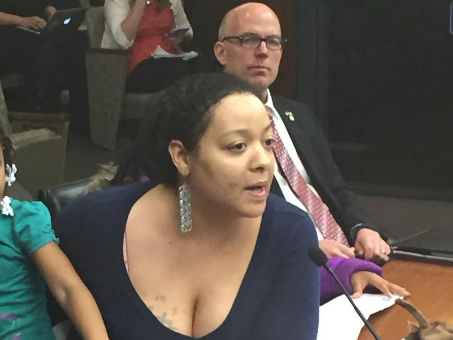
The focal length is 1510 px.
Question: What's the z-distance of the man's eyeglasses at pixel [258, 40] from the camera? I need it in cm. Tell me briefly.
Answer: Approximately 356 centimeters.

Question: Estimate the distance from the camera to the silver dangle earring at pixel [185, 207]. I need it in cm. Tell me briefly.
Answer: The depth is 258 centimeters.

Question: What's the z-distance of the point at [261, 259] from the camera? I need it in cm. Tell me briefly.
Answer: It's roughly 252 centimeters from the lens.

